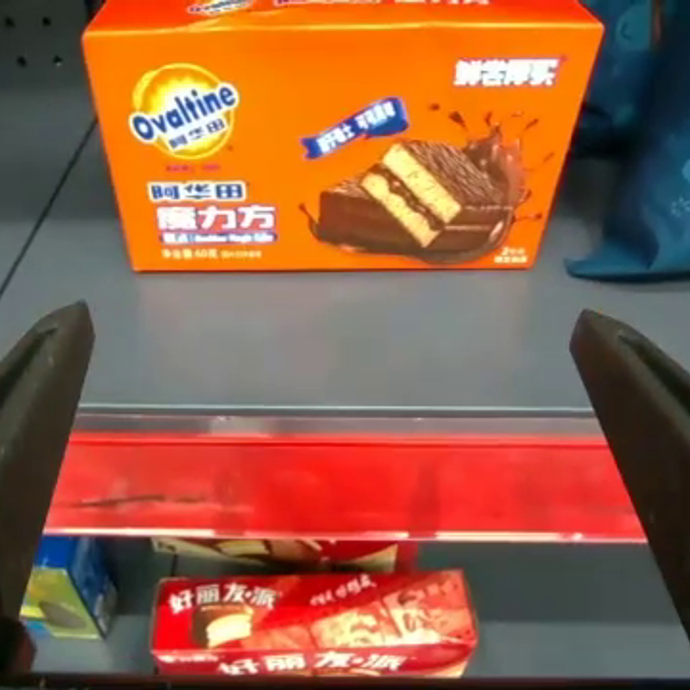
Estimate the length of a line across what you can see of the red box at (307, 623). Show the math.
Actual size ~ 24.3 cm
Opposite edges: (156, 623), (474, 623)
Size in pixels = 474 - 156 = 318 px
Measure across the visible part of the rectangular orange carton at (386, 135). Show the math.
Actual size ~ 17.7 cm
Opposite edges: (102, 135), (570, 135)
Size in pixels = 570 - 102 = 468 px
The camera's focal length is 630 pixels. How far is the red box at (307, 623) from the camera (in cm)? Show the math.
Depth = focal length * actual size / size in pixels = 630 * 24.3 / 318 = 48.1 cm
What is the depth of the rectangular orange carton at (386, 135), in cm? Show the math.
Depth = focal length * actual size / size in pixels = 630 * 17.7 / 468 = 23.8 cm
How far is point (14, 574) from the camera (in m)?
0.087
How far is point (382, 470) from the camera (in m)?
0.218
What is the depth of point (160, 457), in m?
0.220
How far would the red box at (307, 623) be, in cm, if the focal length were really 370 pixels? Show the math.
Depth = focal length * actual size / size in pixels = 370 * 24.3 / 318 = 28.3 cm
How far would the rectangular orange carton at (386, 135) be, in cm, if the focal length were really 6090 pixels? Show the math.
Depth = focal length * actual size / size in pixels = 6090 * 17.7 / 468 = 230.3 cm
